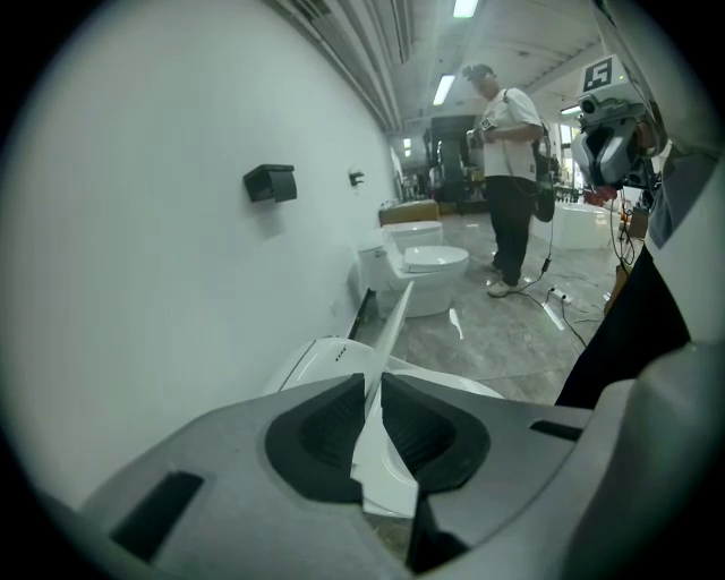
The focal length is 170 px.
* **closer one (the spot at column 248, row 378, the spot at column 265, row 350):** spot at column 248, row 378
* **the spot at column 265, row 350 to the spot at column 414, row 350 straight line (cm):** 83.8
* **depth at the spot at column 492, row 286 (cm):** 136.7
